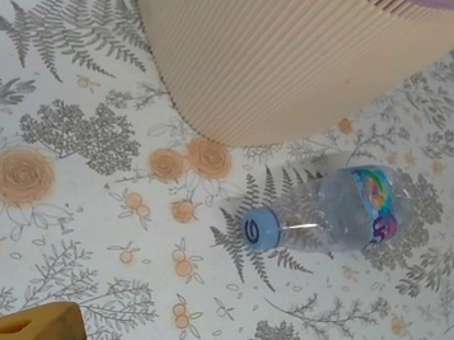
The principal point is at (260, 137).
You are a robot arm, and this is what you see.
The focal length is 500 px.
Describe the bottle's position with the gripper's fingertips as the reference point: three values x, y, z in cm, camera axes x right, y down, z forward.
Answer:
7.7, 2.3, 32.1
